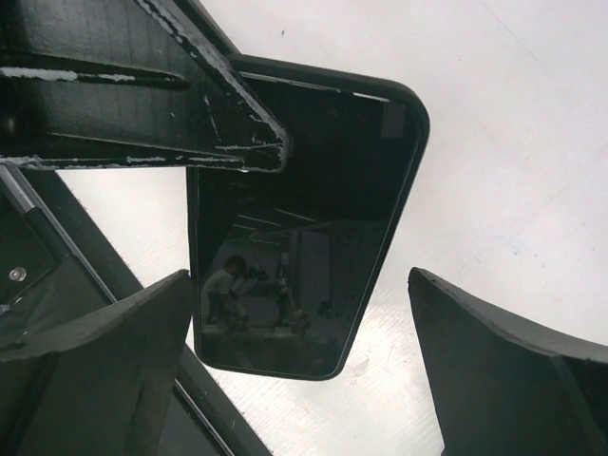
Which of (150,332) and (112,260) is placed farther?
(112,260)

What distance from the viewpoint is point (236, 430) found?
1.153ft

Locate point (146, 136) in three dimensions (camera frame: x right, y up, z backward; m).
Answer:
(-0.046, 0.028, -0.106)

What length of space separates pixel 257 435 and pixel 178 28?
356 mm

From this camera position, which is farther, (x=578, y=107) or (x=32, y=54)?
(x=578, y=107)

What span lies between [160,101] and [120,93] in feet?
0.034

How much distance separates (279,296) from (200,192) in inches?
2.11

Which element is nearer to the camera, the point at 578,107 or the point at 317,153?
the point at 317,153

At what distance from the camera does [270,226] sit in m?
0.134

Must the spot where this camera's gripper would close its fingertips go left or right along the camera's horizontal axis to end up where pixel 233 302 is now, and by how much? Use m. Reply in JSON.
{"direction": "left", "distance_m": 0.029}

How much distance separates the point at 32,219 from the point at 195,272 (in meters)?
0.318

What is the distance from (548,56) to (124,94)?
0.420m

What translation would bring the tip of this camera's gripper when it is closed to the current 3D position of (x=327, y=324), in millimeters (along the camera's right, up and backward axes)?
(11, -22, -10)

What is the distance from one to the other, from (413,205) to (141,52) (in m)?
0.305

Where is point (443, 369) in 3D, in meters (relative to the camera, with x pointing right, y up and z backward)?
(0.042, -0.042, -0.113)

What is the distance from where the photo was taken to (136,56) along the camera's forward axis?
0.311 feet

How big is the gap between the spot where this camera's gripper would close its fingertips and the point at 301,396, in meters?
0.245

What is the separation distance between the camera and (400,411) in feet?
1.140

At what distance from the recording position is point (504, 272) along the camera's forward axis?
0.353 m

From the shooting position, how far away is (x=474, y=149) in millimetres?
363

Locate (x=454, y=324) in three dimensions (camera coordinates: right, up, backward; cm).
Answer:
(4.2, -2.6, -10.4)

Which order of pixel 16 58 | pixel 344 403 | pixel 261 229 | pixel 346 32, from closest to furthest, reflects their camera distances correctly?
pixel 16 58 < pixel 261 229 < pixel 344 403 < pixel 346 32

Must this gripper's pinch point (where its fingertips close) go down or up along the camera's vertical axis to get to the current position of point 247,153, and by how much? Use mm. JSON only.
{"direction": "up", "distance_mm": 41}

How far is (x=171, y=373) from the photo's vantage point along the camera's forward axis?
12.4cm

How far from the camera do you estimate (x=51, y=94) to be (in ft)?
0.315

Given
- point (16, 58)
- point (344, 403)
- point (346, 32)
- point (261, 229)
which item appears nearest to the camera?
point (16, 58)

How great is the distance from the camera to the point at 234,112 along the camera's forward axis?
0.343ft
